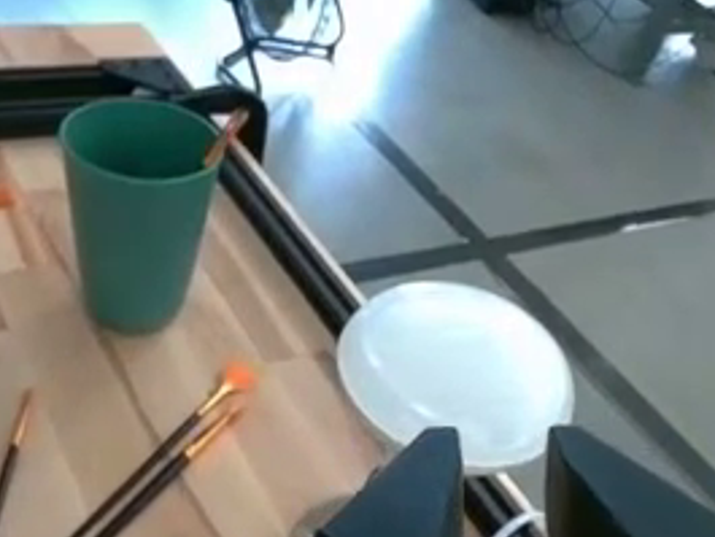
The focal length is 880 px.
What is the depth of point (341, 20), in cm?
291.0
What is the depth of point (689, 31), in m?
3.417
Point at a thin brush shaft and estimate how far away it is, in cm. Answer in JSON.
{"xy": [168, 473], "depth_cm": 46.6}
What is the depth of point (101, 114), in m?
0.495
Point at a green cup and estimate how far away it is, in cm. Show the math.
Pixel: (133, 141)
Edge pixels: (138, 101), (138, 333)
Size in the image = 333 - 101 = 232 px
Real size ≈ 13.7 cm
Distance from the camera = focal length * real size / size in the image = 880 * 13.7 / 232 = 52.0 cm
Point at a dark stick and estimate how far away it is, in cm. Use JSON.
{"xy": [6, 468], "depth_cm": 44.3}
